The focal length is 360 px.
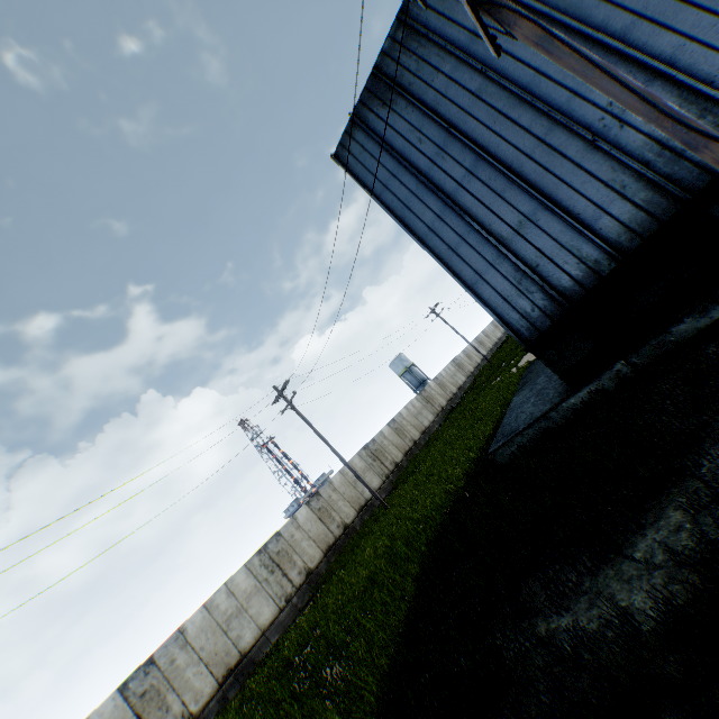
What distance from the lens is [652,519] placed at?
4742 millimetres

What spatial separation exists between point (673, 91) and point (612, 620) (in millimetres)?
9423

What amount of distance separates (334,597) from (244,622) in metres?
6.08

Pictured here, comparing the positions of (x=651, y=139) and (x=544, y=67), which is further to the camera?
(x=544, y=67)

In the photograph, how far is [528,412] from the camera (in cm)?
1076

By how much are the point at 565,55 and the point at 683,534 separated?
18.0ft

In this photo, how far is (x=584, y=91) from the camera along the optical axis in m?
8.05

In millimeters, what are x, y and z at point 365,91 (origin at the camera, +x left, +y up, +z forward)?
(-204, 8839, 11859)

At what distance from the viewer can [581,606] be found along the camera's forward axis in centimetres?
456

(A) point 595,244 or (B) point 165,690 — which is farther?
(B) point 165,690

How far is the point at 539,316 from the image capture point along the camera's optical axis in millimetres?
9305

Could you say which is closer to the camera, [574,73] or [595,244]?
[574,73]

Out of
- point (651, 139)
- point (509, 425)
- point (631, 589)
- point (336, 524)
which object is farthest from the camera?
point (336, 524)

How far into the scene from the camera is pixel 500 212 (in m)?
9.59

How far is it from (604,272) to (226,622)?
19954 mm

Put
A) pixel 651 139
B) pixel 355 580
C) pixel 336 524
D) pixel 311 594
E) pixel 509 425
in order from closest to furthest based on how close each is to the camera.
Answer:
pixel 651 139, pixel 509 425, pixel 355 580, pixel 311 594, pixel 336 524

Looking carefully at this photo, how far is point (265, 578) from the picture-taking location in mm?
18391

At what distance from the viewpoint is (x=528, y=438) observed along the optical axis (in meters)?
9.94

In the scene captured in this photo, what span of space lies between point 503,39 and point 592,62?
736 centimetres

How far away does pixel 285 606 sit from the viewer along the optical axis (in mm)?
17984

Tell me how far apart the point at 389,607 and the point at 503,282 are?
8.59 meters

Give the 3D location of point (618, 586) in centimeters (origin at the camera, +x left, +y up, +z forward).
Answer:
(-313, -275, 434)

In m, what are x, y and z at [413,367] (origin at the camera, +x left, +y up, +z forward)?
(-11.34, -1.75, 74.81)
